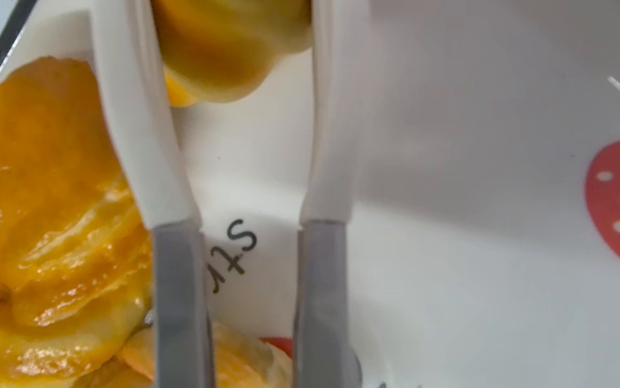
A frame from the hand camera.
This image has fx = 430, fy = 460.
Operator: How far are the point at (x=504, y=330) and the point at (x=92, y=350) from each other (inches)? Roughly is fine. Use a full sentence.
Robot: distance from the point at (x=504, y=330) to the point at (x=92, y=350) is roughly 5 inches
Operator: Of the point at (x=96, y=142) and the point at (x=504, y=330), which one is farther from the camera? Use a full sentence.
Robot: Depth comparison of the point at (x=504, y=330) and the point at (x=96, y=142): the farther is the point at (x=504, y=330).
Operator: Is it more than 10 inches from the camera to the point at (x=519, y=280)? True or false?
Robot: False
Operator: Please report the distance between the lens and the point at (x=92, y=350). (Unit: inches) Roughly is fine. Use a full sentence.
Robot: The point at (x=92, y=350) is at a depth of 5 inches.
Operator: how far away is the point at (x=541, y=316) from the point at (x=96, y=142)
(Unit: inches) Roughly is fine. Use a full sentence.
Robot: The 3D distance between the point at (x=96, y=142) and the point at (x=541, y=316) comes to 6 inches.
